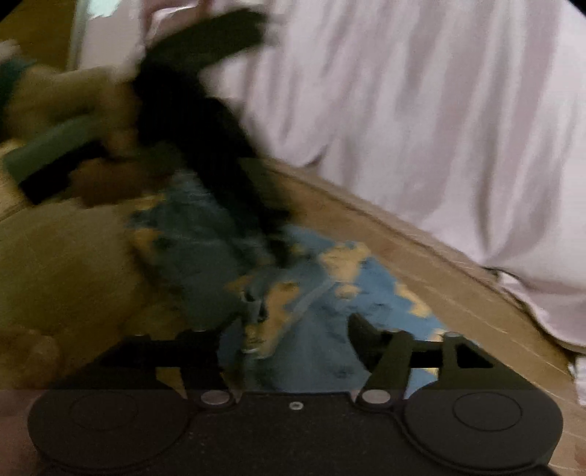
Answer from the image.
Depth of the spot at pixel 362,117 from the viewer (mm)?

464 mm.

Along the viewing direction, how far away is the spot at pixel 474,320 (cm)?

32.5 cm.

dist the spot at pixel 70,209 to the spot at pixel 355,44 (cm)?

55.2 cm.

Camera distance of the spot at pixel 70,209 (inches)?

10.6 in.

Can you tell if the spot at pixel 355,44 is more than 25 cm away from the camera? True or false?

True.

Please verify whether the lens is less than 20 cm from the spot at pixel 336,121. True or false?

False.

